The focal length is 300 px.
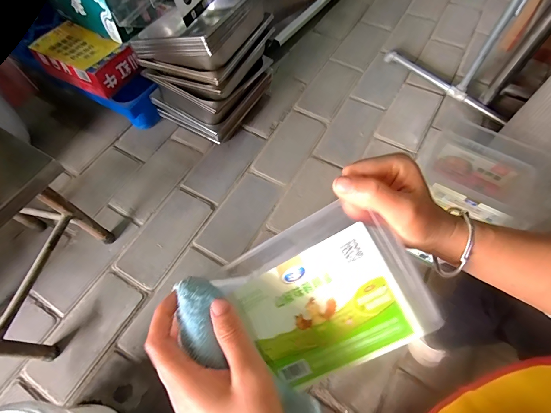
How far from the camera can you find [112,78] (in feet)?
2.925

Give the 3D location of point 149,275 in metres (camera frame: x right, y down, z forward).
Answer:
(-0.347, 0.189, 0.816)

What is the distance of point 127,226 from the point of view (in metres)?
0.886

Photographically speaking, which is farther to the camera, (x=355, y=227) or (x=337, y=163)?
(x=337, y=163)

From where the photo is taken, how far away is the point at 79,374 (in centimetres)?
70.6

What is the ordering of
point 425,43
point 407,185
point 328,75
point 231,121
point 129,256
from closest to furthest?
point 407,185 → point 129,256 → point 231,121 → point 328,75 → point 425,43

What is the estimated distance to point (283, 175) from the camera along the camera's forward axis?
96.6 centimetres

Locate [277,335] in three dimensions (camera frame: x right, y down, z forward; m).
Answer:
(0.002, 0.109, 0.253)

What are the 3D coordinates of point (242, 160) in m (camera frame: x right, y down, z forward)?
(-0.110, -0.152, 0.980)

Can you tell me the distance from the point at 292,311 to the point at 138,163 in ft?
2.964

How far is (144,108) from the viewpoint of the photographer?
0.937 metres

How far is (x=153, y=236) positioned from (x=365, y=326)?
75.8 centimetres

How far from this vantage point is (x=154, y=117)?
99.3cm

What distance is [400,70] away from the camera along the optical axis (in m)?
1.151

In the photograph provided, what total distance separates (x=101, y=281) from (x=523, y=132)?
1.126 metres

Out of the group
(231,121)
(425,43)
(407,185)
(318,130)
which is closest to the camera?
(407,185)

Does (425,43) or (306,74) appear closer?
(306,74)

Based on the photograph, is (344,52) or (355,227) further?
(344,52)

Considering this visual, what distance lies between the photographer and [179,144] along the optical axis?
39.99 inches

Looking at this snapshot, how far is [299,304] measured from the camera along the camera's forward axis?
0.812ft

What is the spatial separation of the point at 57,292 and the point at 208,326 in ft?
2.667

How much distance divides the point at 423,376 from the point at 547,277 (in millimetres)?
555

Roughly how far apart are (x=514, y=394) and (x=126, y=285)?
0.828 meters
